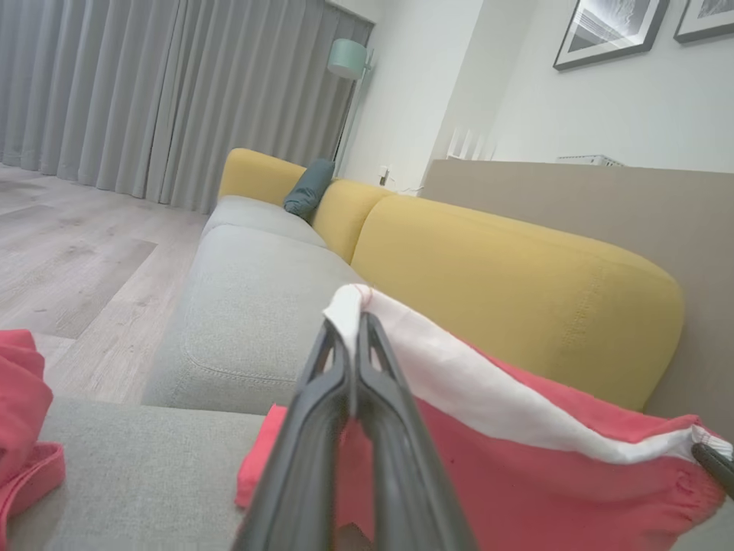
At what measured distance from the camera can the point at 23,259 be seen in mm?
1356

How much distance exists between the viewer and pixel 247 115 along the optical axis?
3.38m

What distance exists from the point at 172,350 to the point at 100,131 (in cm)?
339.0

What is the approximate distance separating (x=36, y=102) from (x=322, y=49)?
7.917 ft

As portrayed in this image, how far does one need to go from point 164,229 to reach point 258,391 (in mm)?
2364

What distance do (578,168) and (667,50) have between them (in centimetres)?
58.7

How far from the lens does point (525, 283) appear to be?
0.74 m

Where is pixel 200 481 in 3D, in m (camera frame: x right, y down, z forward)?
(-0.129, 0.160, 0.274)

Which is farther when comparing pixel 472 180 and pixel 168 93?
pixel 168 93

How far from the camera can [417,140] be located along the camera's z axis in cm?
209.9

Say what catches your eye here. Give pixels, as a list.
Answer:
- garment (518, 460)

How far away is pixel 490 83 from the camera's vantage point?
6.201ft

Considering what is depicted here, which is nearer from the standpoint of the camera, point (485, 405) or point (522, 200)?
point (485, 405)

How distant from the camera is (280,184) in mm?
2672

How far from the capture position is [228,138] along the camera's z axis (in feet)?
11.08

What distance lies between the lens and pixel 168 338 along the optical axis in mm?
603

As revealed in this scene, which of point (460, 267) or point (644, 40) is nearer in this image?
point (460, 267)

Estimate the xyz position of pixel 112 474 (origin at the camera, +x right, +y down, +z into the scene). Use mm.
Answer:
(-188, 147, 256)
